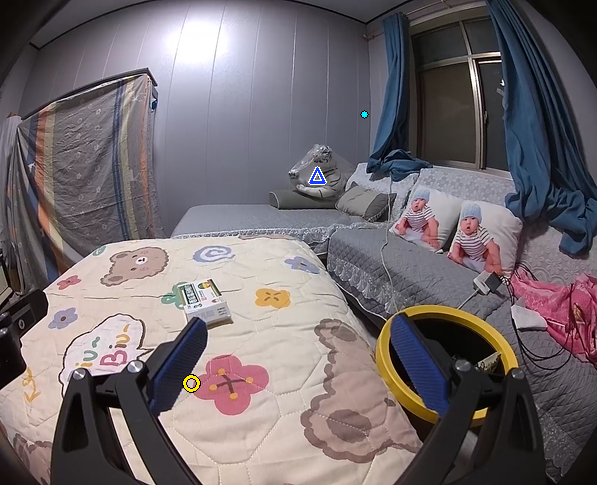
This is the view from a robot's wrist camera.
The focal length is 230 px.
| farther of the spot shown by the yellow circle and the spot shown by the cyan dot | the spot shown by the cyan dot |
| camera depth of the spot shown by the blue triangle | 7 feet |
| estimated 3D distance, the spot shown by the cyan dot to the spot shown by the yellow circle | 9 feet |
